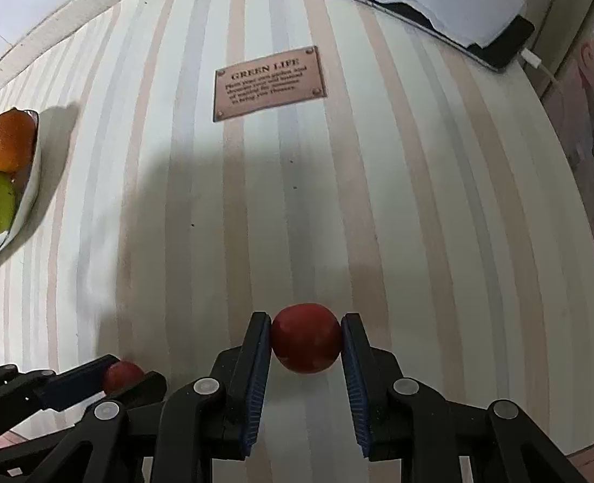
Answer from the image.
(1) i need the depth for point 347,47
In m, please. Number only.
Solution: 0.19
(2) Tell me the distance from the viewpoint to point 173,123. In m, please. Number only.
Solution: 0.21
(3) Which is closer to where the photo was taken from, point 373,186 or point 207,15?
Solution: point 373,186
(4) Need depth of point 492,81 from the camera. In m, please. Number only.
Solution: 0.17
